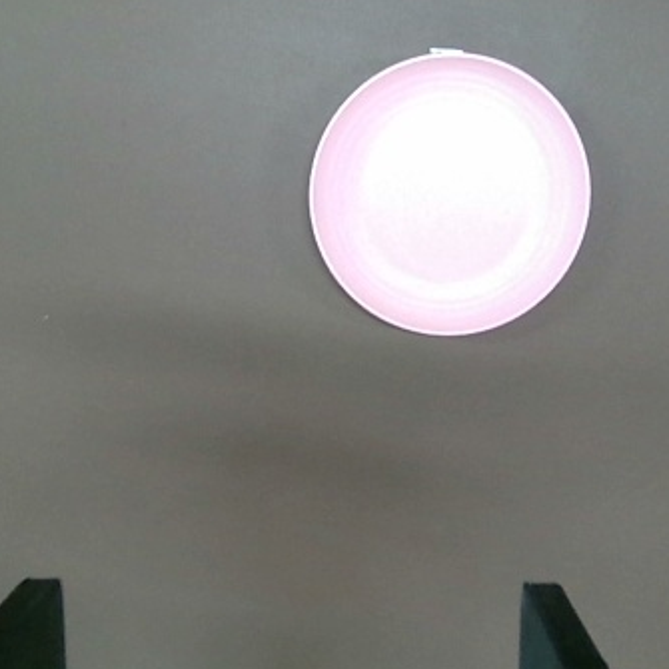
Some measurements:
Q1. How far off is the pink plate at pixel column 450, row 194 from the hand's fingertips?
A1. 0.432 m

